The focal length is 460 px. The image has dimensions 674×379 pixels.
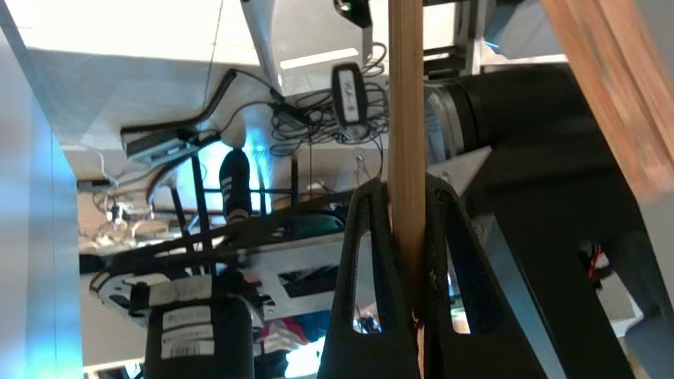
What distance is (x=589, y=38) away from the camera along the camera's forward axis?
0.402 ft

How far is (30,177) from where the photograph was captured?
948mm

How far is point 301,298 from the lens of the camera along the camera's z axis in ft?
1.440

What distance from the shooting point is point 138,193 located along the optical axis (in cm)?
179.6

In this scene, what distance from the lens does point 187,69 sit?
111.9 centimetres

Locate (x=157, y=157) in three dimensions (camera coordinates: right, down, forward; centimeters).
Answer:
(-54.5, -9.4, 142.6)

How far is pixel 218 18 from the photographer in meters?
0.967

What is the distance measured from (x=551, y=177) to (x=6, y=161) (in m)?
0.850

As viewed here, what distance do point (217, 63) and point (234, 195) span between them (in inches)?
21.76

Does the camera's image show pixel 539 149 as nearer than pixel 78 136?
Yes

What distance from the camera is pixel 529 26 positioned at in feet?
2.359

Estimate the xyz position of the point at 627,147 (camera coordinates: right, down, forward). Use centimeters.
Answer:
(8.2, -1.2, 12.5)

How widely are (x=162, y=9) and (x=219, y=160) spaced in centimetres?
72.2

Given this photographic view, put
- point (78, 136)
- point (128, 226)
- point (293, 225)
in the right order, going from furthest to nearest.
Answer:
point (128, 226), point (78, 136), point (293, 225)

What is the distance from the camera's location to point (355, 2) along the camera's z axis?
65.6 centimetres

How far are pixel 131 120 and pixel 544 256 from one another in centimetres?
123.4

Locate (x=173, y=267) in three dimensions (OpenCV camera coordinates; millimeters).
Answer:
(-128, 62, 363)

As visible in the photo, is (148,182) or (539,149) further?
(148,182)

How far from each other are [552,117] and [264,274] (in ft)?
0.934

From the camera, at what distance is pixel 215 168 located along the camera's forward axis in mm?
1640

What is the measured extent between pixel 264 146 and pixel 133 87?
1.612ft

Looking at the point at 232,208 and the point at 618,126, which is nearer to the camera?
the point at 618,126

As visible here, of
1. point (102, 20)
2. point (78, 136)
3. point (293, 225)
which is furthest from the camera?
point (78, 136)
